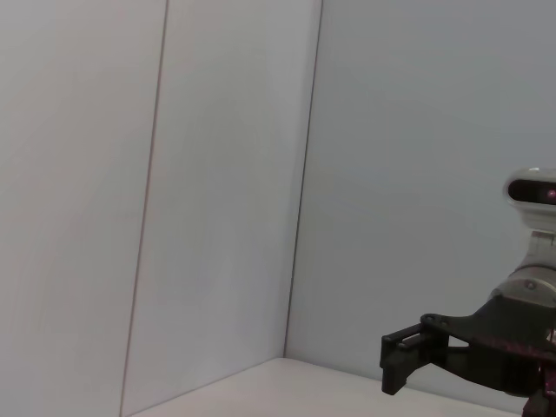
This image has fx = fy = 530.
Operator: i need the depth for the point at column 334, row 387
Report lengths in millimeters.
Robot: 761 mm
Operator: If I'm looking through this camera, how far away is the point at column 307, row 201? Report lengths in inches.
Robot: 34.9 in
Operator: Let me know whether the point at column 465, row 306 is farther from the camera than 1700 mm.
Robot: no
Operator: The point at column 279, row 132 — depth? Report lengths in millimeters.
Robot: 791 mm
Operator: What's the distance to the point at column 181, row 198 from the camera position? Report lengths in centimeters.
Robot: 61.8 cm
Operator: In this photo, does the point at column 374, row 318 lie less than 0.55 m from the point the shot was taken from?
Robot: no
